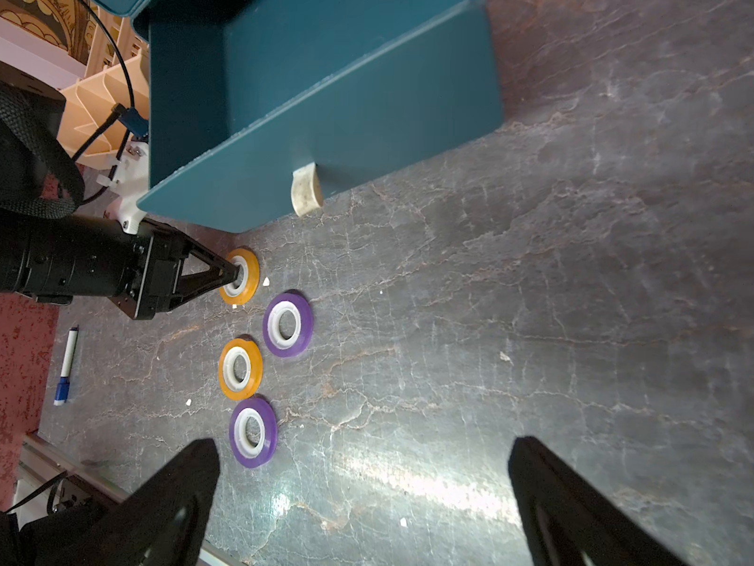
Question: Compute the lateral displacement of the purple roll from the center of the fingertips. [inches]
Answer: left: 1.9

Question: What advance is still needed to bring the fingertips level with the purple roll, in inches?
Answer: 6.6

